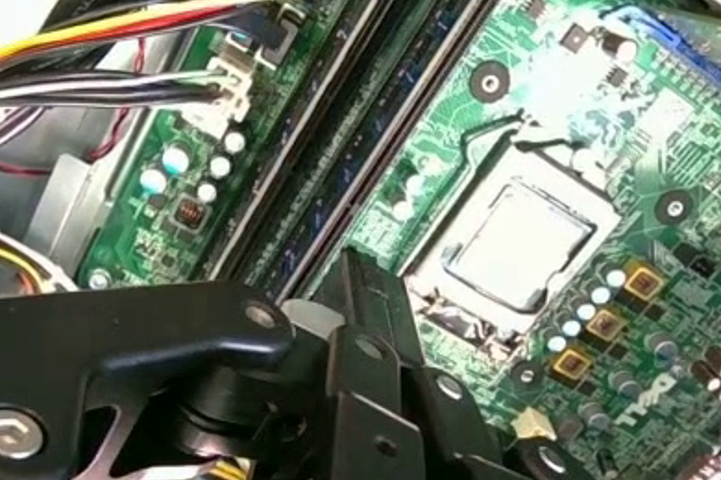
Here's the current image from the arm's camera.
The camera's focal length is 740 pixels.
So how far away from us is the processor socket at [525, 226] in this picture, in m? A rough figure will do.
The depth is 0.23 m.
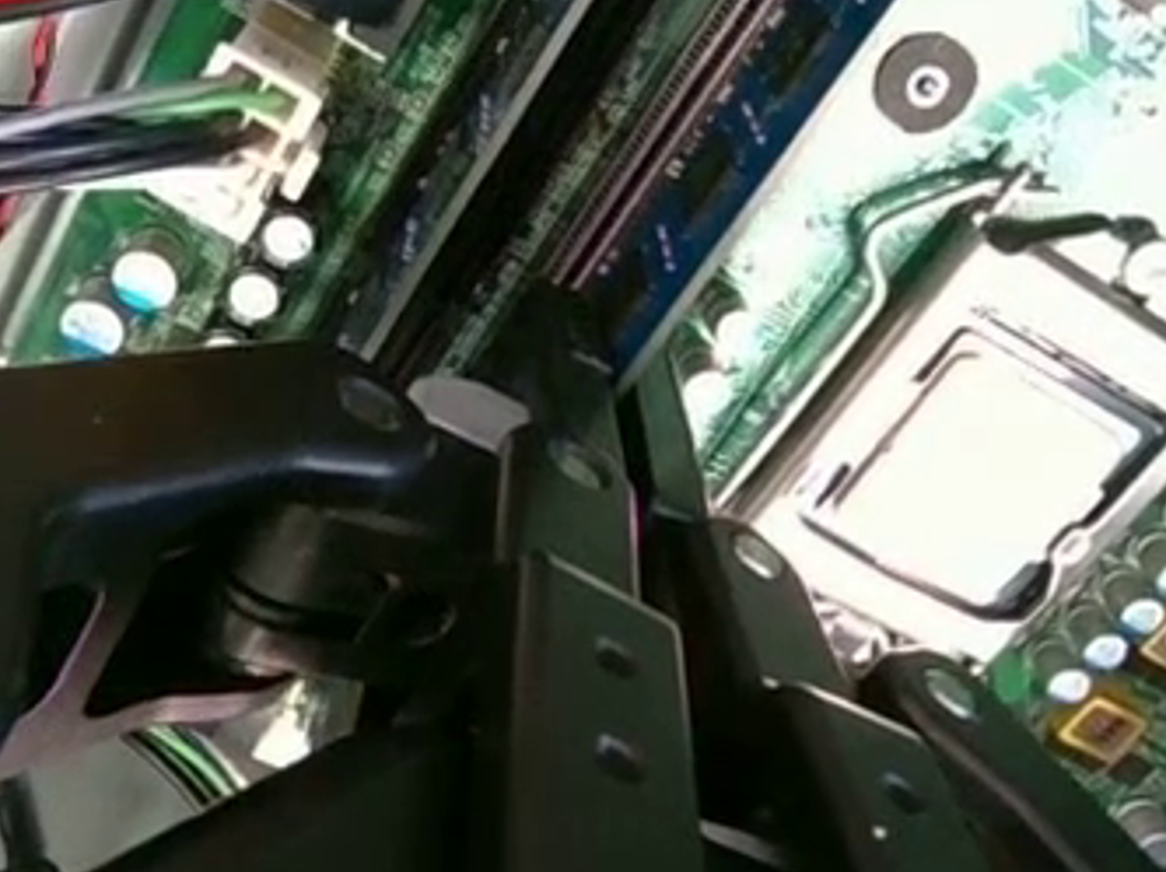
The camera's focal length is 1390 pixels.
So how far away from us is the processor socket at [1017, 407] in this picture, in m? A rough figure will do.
The depth is 0.18 m.
